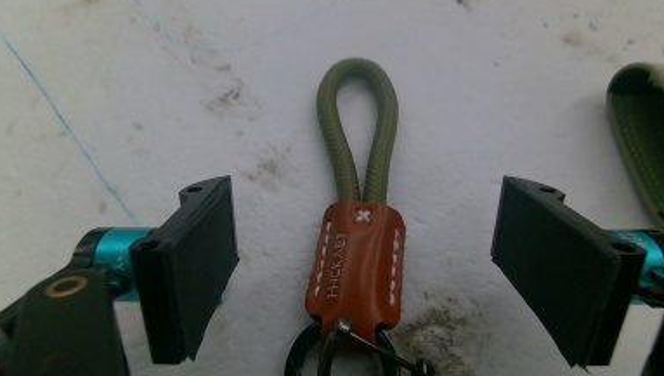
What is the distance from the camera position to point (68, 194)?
0.124 metres

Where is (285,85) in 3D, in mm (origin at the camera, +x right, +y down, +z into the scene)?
(-19, -41, 150)

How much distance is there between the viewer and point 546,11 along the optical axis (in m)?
0.176

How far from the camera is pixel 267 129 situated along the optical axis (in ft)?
0.455

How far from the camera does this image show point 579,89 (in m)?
0.149

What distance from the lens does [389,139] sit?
0.131 m

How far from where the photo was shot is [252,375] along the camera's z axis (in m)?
0.096

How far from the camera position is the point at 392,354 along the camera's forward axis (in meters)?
0.090

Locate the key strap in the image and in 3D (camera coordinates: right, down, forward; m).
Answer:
[358,239], at (0.007, 0.014, 0.103)

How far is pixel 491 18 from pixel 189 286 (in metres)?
0.173

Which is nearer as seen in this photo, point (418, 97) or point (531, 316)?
point (531, 316)

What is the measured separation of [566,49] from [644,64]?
1.68 inches

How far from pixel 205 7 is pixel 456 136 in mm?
130

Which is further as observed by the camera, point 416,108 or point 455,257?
point 416,108

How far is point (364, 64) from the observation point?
0.489 feet

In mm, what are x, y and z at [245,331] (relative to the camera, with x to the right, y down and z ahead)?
(-24, 39, 101)

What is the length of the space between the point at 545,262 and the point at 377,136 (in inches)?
2.80

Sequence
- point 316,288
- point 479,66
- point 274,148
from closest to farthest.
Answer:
point 316,288
point 274,148
point 479,66
